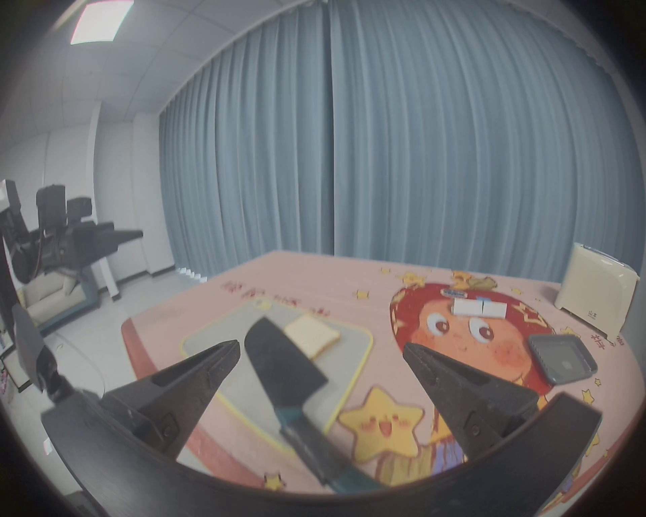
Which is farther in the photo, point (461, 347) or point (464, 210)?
point (464, 210)

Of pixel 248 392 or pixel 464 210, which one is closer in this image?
pixel 248 392

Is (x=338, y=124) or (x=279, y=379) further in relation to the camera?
(x=338, y=124)

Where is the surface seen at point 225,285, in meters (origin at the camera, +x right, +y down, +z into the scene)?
(-0.254, 0.072, 0.422)

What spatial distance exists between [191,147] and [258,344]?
7.951 feet

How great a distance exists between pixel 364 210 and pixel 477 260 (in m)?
0.733

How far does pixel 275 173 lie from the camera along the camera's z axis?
1.173 metres

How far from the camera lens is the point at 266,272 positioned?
0.505 metres

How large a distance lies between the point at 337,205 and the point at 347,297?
30.30 inches

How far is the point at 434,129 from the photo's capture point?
0.711 meters

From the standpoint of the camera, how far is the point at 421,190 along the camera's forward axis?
2.800 feet

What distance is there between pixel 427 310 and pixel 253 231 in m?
1.467

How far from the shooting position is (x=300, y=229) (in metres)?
1.218

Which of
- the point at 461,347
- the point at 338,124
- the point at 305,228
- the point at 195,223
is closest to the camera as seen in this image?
the point at 461,347

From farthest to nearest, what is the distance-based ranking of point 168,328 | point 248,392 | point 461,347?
1. point 168,328
2. point 461,347
3. point 248,392

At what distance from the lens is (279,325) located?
275 mm

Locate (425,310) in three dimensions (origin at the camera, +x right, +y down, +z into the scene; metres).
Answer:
(0.195, 0.100, 0.296)

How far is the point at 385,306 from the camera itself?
12.68 inches

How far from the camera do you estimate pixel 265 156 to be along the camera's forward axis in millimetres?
1209

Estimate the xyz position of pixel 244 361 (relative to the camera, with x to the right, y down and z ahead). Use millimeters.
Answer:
(-104, 138, 201)

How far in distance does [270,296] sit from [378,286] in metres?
0.251

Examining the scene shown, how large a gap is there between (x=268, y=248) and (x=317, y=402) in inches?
55.37

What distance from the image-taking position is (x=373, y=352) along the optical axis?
0.219 metres
